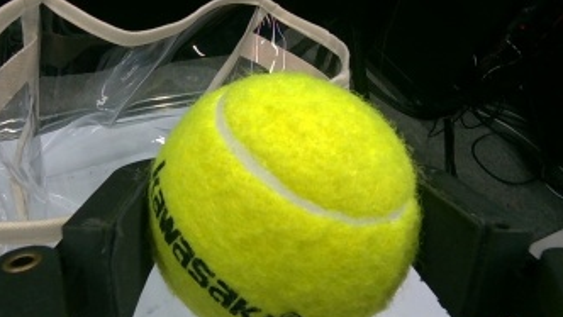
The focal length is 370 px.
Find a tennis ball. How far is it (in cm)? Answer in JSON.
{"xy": [284, 209], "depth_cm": 6.6}
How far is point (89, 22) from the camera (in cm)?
23.7
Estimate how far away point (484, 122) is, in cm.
160.8
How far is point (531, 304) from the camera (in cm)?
6.6
